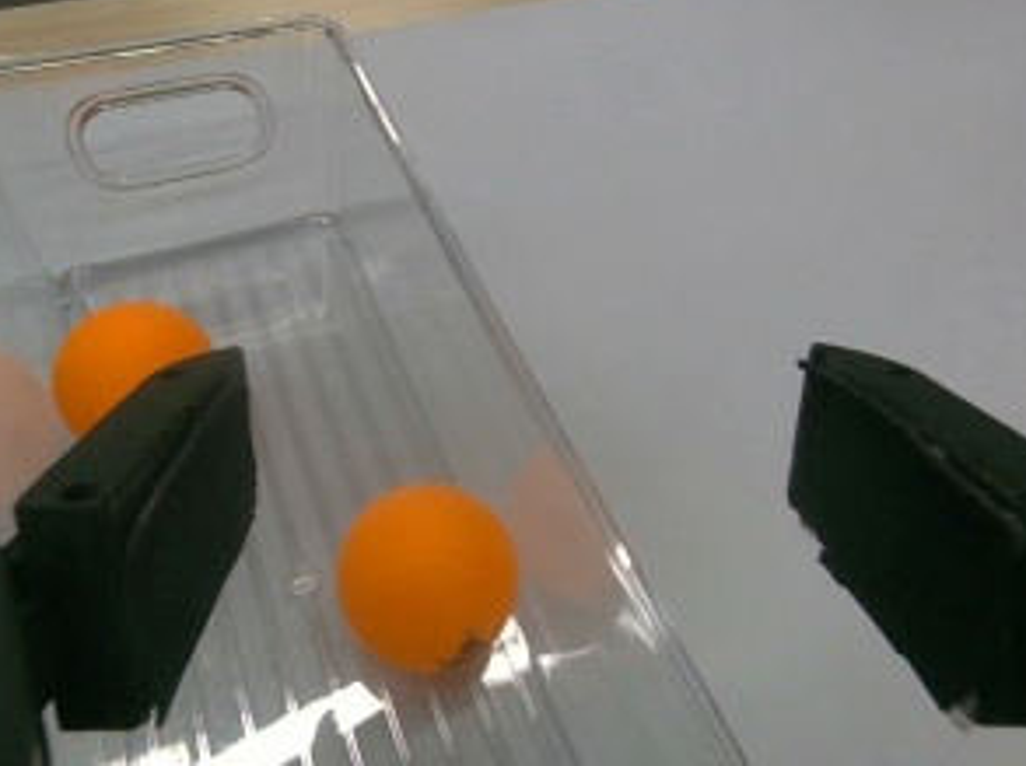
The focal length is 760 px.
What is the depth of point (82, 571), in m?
0.06
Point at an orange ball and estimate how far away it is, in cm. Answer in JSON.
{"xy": [425, 568], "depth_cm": 15.9}
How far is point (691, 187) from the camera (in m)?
0.29
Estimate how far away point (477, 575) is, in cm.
16.1
